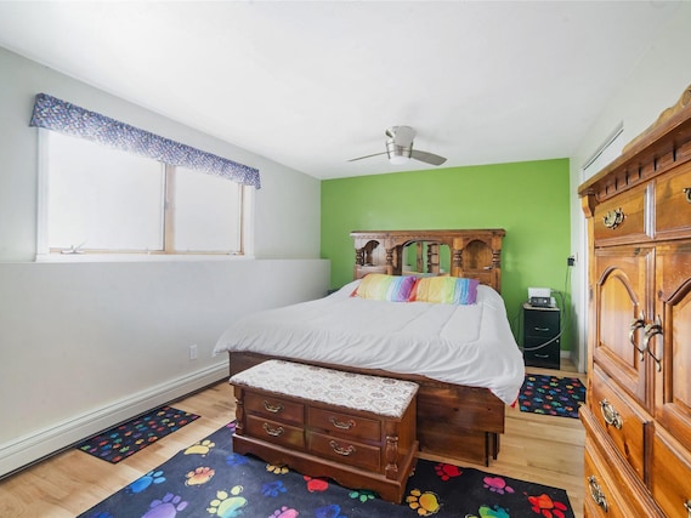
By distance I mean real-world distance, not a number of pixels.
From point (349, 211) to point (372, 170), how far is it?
694mm

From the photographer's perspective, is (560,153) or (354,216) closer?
(560,153)

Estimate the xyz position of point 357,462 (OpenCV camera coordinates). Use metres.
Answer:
(0.07, 1.01, 1.58)

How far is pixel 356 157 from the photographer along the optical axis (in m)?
3.71

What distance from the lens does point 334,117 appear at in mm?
2633

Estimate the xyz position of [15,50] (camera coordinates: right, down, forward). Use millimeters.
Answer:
(-1850, -1176, 1890)

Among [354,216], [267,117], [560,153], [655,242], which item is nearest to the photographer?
[655,242]

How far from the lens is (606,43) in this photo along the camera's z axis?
5.29 ft

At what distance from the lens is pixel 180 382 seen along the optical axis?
8.82 ft

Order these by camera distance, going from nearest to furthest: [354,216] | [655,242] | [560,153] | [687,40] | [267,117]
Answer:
[655,242] → [687,40] → [267,117] → [560,153] → [354,216]

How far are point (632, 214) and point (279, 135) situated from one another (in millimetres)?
2876

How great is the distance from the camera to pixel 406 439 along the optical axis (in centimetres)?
161

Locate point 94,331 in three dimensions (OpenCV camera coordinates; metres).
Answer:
(-1.65, 0.48, 2.19)

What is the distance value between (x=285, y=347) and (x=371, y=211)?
8.93ft

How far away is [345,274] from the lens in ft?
15.3

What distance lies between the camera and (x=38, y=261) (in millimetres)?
2017

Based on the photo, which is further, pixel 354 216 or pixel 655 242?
pixel 354 216

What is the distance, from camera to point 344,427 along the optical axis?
1585mm

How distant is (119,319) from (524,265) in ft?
13.0

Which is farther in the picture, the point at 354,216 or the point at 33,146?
the point at 354,216

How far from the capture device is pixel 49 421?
1.99m

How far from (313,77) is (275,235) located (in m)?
2.14

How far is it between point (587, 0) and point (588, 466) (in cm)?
186
